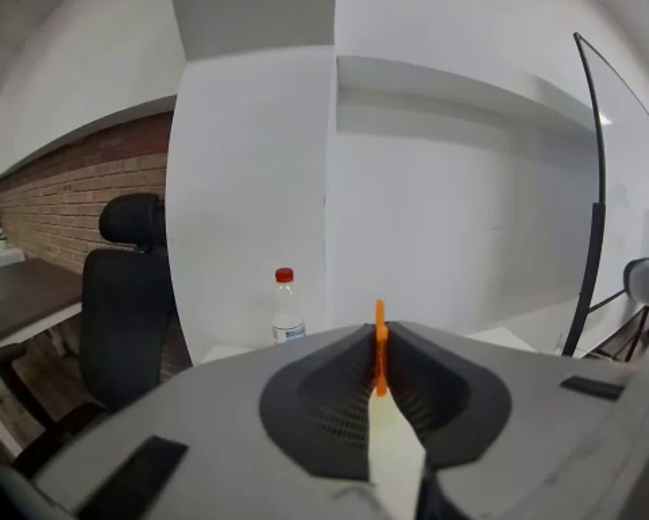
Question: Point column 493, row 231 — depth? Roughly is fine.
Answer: 53 cm

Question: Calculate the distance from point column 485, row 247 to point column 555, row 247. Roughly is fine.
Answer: 41 cm

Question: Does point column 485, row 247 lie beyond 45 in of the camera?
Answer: no

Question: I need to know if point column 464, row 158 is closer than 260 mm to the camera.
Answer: no

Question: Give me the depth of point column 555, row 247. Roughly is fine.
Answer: 52 cm

